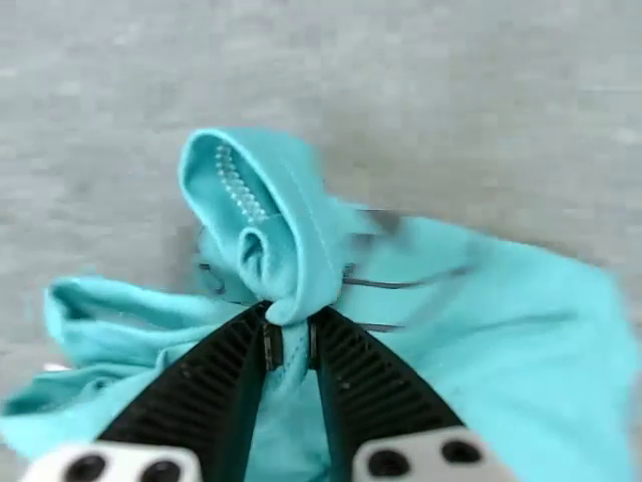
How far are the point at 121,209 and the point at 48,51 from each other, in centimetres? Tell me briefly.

It comes to 7.3 cm.

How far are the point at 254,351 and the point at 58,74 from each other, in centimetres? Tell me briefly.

It comes to 16.0 cm.

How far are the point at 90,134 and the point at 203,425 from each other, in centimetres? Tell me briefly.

It comes to 15.6 cm.

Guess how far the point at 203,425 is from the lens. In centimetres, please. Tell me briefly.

Roughly 8.4 cm from the viewpoint.

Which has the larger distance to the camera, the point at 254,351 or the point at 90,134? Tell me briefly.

The point at 90,134 is further.

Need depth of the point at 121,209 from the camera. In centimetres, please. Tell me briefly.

About 19.6 cm.

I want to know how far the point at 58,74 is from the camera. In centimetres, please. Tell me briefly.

19.4 cm, roughly.

